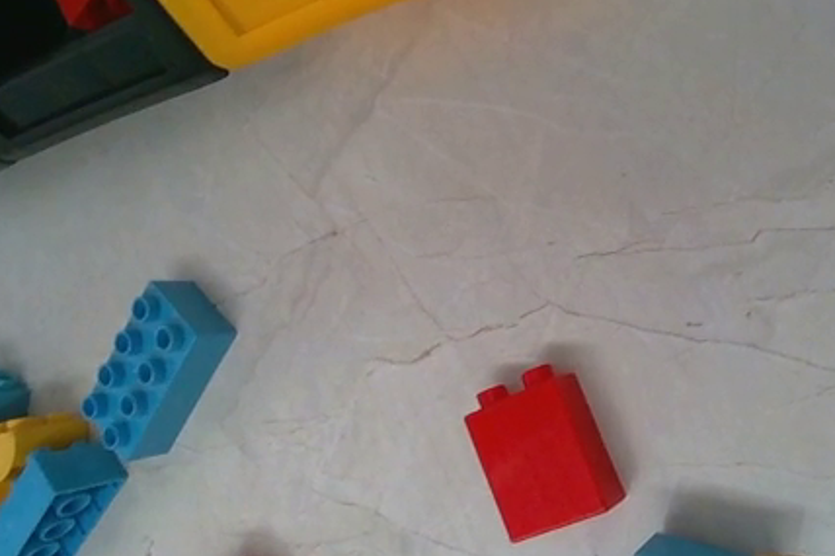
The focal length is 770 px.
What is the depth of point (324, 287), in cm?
26.3
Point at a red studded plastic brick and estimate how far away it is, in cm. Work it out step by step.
Pixel: (543, 453)
Opposite edges: (519, 389), (570, 524)
Apparent size = sqrt((570 - 519)**2 + (524 - 389)**2) = 144 px
True size ~ 3.9 cm
Depth = focal length * true size / apparent size = 770 * 3.9 / 144 = 20.9 cm
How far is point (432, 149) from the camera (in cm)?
24.1
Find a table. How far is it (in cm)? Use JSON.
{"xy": [822, 135], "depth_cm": 18.8}
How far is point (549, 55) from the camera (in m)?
0.22
